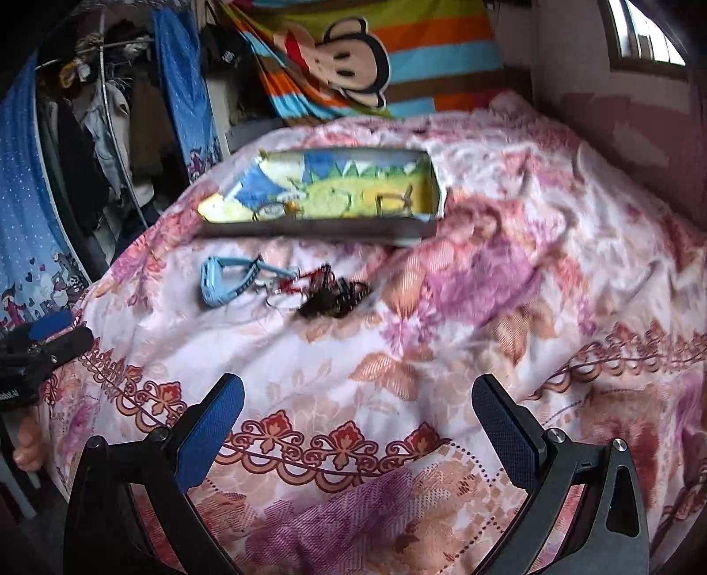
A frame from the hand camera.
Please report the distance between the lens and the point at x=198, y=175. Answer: Its depth is about 102.6 cm.
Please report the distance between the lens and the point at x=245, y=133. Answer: Its depth is about 123.5 cm.
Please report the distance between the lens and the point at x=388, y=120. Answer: Its depth is about 115.5 cm.
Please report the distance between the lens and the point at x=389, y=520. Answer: Its depth is about 9.5 cm.
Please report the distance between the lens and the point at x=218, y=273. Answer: Its depth is about 28.4 cm.
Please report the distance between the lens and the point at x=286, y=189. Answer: Its depth is about 44.1 cm.
